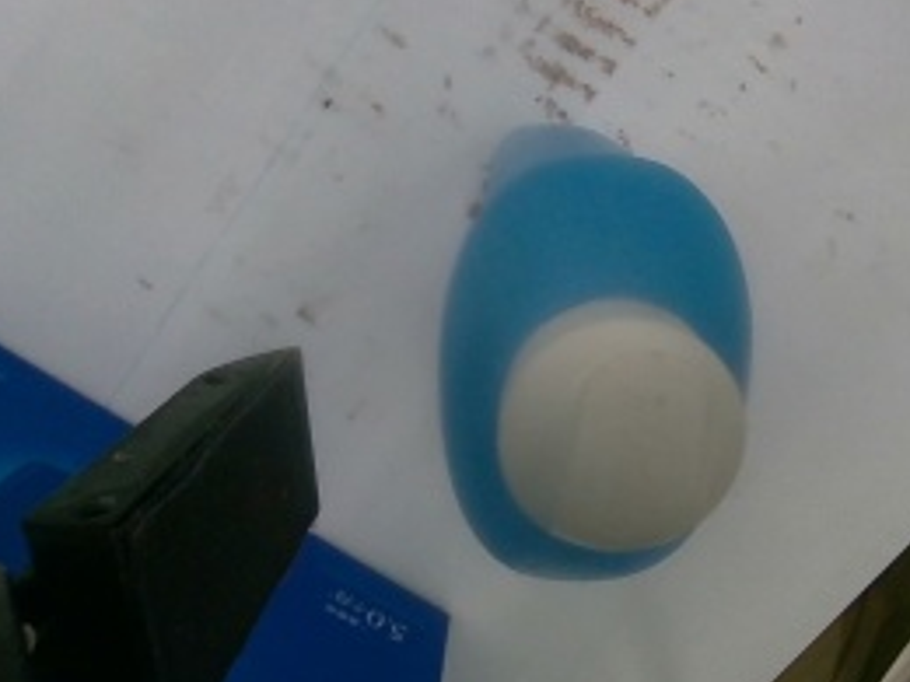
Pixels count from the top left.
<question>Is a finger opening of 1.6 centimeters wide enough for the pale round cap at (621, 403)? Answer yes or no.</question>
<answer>No</answer>
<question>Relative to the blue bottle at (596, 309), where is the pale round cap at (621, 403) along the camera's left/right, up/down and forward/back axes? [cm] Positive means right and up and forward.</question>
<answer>0.2, -1.2, -1.2</answer>
